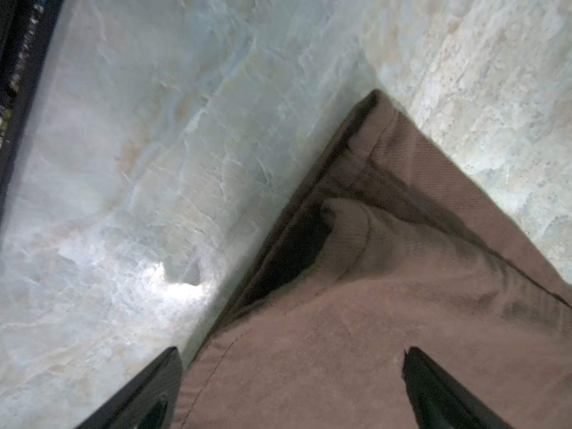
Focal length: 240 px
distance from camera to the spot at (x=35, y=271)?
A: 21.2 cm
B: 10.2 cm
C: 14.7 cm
B
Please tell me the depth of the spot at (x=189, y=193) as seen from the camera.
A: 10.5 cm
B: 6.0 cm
A
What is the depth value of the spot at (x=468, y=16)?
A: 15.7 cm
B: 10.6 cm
B
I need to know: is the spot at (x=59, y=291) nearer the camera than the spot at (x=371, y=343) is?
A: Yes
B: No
A
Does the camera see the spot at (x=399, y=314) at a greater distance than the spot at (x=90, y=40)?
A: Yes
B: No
A
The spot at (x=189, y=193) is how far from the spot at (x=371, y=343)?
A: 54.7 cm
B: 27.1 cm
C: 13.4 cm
C
